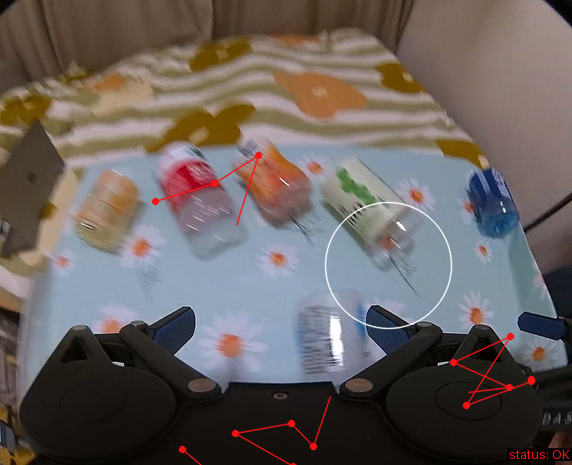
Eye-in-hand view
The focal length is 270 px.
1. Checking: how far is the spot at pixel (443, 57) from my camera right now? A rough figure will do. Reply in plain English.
Roughly 72 cm from the viewpoint.
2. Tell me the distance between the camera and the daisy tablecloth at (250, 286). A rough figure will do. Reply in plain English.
Roughly 27 cm from the viewpoint.
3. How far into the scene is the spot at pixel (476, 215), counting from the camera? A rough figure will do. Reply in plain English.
Around 32 cm.
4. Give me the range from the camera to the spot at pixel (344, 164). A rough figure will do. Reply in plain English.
26 cm or so.
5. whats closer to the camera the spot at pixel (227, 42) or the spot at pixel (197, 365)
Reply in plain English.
The spot at pixel (197, 365) is closer.
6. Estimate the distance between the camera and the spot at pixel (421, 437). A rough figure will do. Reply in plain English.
The depth is 4 cm.
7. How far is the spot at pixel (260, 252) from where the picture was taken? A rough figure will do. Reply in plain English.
28 cm from the camera.
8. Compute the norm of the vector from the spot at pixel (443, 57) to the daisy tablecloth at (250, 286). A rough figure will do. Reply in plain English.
Looks like 117 cm.
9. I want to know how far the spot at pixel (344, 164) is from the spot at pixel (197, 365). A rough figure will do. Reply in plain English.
Looks like 25 cm.
